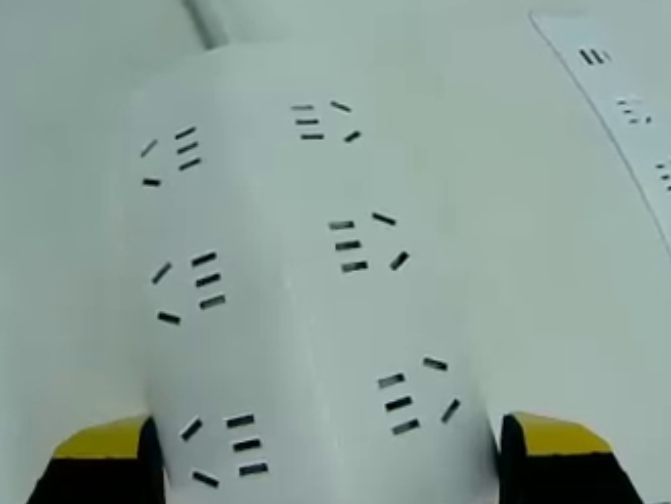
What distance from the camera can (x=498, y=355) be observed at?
0.142m

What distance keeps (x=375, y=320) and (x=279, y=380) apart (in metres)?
0.029

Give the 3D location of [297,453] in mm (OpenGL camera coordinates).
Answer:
(-9, -49, -98)

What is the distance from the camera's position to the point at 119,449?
0.085 metres

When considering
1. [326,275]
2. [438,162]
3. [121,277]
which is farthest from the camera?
[438,162]

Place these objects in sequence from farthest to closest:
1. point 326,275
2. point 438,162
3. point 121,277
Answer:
1. point 438,162
2. point 121,277
3. point 326,275

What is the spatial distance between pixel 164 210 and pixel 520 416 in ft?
0.394

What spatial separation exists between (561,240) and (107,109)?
209mm

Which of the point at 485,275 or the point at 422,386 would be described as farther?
the point at 485,275

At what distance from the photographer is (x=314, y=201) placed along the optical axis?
0.410ft

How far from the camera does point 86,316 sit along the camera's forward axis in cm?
14.0

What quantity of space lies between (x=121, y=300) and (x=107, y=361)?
23 millimetres

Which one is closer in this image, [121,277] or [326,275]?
[326,275]

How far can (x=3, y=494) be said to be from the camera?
0.363ft

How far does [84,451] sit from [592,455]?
118 mm

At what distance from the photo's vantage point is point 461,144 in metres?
0.174

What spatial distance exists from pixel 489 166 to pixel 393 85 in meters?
0.057

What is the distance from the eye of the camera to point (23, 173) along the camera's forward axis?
0.161 meters

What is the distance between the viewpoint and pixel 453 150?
0.567 feet

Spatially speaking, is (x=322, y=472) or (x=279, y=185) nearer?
(x=322, y=472)

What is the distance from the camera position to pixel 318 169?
130 mm

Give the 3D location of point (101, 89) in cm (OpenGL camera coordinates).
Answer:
(-11.5, 7.9, -17.9)

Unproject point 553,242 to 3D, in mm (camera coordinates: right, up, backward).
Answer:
(88, 3, -159)
